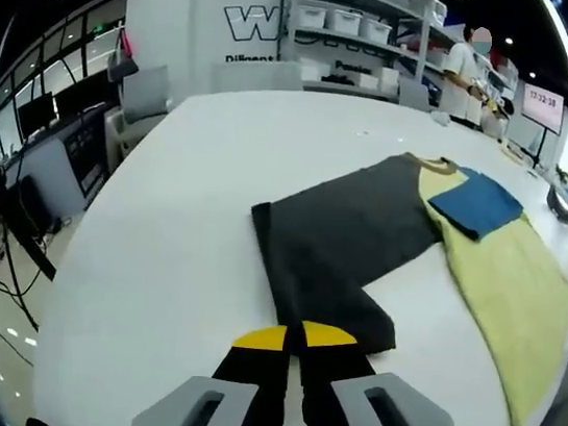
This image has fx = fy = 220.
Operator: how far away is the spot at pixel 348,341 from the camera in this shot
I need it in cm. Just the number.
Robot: 8.0
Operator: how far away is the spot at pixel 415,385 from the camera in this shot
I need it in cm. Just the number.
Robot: 8.9
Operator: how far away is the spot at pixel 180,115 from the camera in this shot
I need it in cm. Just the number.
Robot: 53.7
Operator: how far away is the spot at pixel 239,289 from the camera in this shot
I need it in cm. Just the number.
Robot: 14.8
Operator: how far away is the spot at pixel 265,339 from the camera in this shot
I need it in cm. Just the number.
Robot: 8.7
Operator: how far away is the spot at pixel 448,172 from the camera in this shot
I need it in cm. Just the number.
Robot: 32.9
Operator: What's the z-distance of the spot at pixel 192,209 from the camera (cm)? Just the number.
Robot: 21.4
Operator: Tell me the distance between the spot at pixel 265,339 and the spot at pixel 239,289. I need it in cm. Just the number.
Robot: 6.6
